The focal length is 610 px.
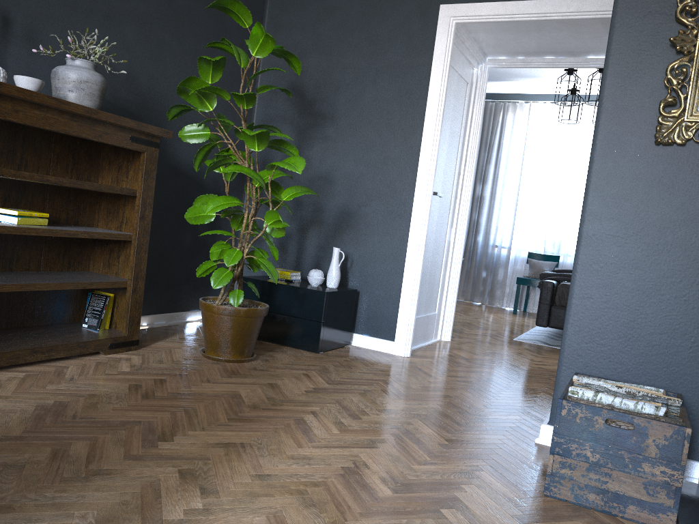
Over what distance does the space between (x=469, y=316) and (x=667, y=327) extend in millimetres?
4363

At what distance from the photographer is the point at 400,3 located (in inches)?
158

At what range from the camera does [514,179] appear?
26.9 ft

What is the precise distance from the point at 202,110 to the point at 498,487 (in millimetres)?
2381

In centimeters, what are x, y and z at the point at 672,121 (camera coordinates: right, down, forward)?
(123, -57, 230)

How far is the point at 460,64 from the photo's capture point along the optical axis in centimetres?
431

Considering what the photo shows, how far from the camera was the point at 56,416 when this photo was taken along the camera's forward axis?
6.95 feet

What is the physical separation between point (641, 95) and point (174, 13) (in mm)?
2707

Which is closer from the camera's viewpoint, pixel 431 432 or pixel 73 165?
pixel 431 432

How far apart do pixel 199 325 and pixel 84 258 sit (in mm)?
1057

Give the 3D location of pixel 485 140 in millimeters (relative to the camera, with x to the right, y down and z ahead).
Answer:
(1881, -1816, 8359)

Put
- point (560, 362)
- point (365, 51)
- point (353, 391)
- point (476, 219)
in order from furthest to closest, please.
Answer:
point (476, 219) > point (365, 51) > point (353, 391) > point (560, 362)

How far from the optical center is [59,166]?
307cm

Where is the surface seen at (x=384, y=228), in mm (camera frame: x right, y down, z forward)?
(237, -293, 4077)

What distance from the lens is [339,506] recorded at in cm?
171

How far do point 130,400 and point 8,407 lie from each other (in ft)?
1.40

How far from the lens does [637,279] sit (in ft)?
7.80

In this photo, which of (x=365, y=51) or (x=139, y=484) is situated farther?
(x=365, y=51)

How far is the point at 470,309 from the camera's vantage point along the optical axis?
749 centimetres

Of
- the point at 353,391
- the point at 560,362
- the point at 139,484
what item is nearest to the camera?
the point at 139,484

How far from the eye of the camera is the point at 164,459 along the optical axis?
1876mm

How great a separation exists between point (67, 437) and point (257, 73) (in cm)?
204
